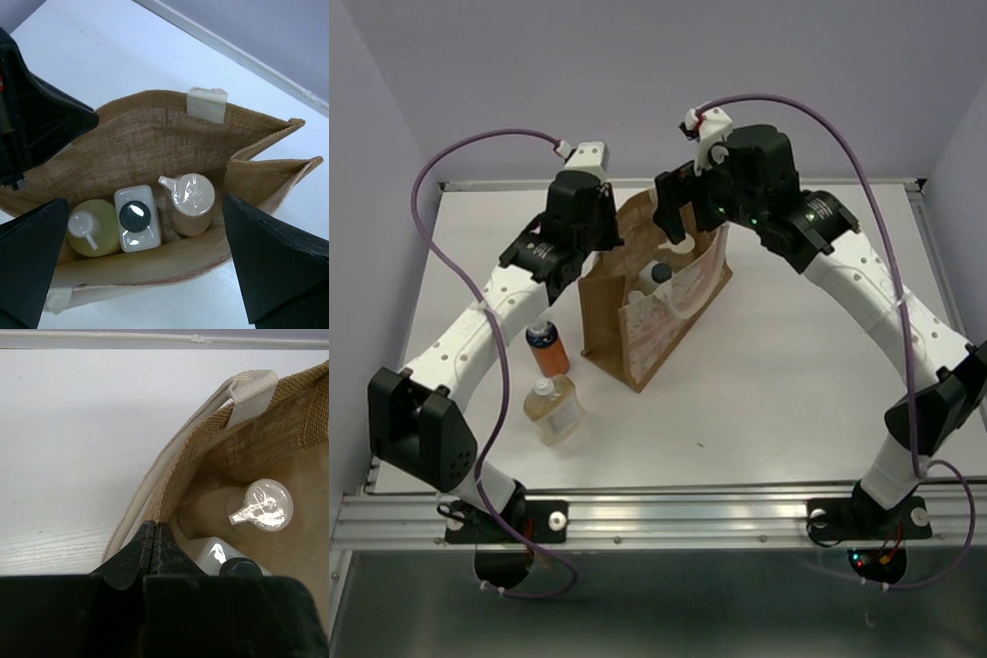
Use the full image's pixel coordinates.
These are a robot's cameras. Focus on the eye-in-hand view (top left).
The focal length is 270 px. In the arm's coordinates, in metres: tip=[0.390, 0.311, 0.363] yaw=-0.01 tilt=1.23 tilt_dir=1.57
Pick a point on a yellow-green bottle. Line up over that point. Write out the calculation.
Yellow-green bottle: at (93, 230)
Where the gripper would land: (155, 234)
Error right in the picture ≈ -0.070 m
Error up in the picture ≈ 0.006 m
Picture right, in the arm's axes = (cos(yaw), sin(yaw)) = (cos(-0.01), sin(-0.01)) = (1.000, -0.010)
Picture up, in the arm's axes = (-sin(yaw), cos(yaw)) = (0.010, 1.000)
Move = error right * picture right + error up * picture up = -0.070 * (1.000, -0.010) + 0.006 * (0.010, 1.000) = (-0.070, 0.007) m
Target = tip + move = (0.390, 0.311) + (-0.070, 0.007) = (0.320, 0.318) m
Distance to move = sqrt((-0.070)^2 + 0.007^2) = 0.070 m
Lined up already (within 0.02 m)? 0.070 >= 0.02, so no
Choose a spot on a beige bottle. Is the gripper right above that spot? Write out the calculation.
Beige bottle: at (191, 198)
Where the gripper would land: (155, 234)
Error right in the picture ≈ 0.040 m
Error up in the picture ≈ 0.033 m
Picture right, in the arm's axes = (cos(yaw), sin(yaw)) = (cos(-0.01), sin(-0.01)) = (1.000, -0.010)
Picture up, in the arm's axes = (-sin(yaw), cos(yaw)) = (0.010, 1.000)
Move = error right * picture right + error up * picture up = 0.040 * (1.000, -0.010) + 0.033 * (0.010, 1.000) = (0.040, 0.033) m
Target = tip + move = (0.390, 0.311) + (0.040, 0.033) = (0.430, 0.344) m
Distance to move = sqrt(0.040^2 + 0.033^2) = 0.052 m
Lined up (within 0.02 m)? 0.052 >= 0.02, so no
